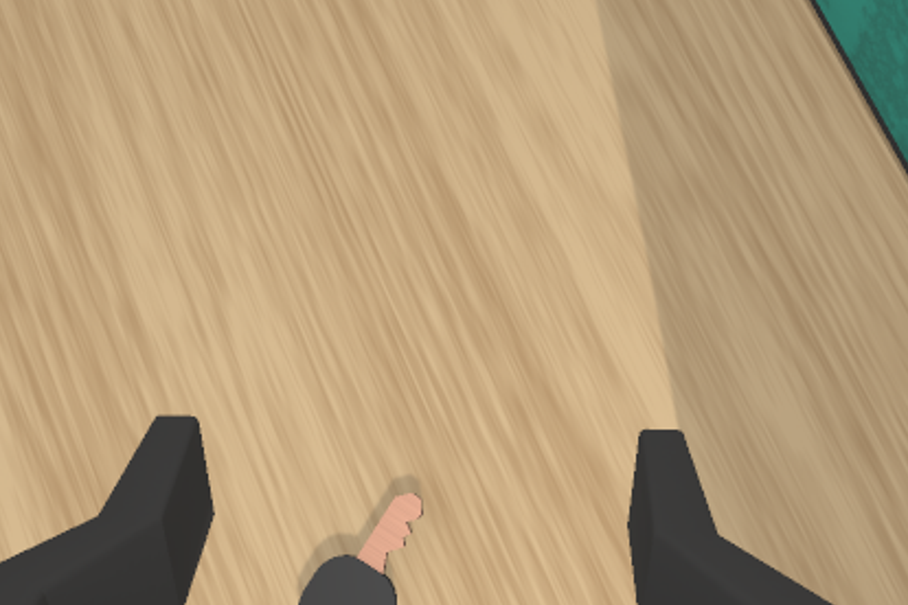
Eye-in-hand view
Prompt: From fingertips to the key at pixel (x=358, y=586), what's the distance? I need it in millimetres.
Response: ~112 mm

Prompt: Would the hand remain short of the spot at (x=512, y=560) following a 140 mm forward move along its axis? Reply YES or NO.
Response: NO

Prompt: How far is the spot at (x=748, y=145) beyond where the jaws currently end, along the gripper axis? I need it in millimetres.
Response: ~136 mm

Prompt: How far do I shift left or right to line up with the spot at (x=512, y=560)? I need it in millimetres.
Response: Right by 14 mm

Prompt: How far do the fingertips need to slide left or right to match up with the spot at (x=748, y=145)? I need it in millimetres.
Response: Right by 72 mm

